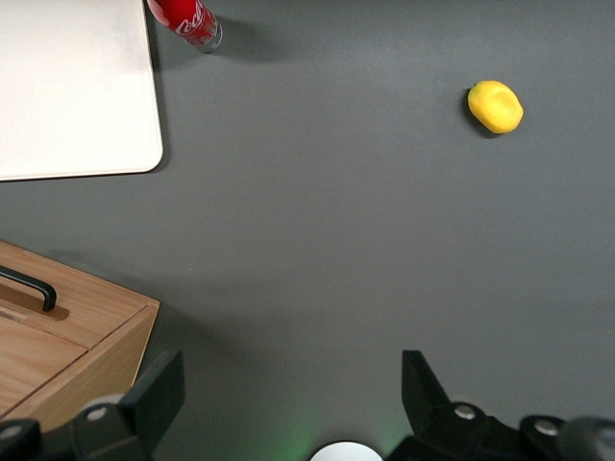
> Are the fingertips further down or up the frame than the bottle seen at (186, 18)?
down
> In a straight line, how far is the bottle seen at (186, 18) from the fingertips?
roughly 42.2 centimeters
